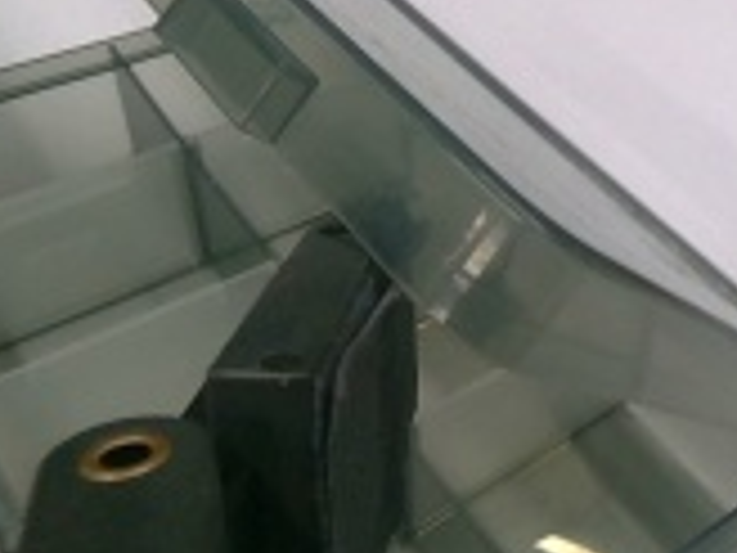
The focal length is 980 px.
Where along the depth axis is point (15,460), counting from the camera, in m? 0.209 m
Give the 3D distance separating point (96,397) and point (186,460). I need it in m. 0.145 m
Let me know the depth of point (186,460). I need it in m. 0.070 m
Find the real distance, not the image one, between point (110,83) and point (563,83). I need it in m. 0.141 m
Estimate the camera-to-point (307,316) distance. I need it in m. 0.079 m
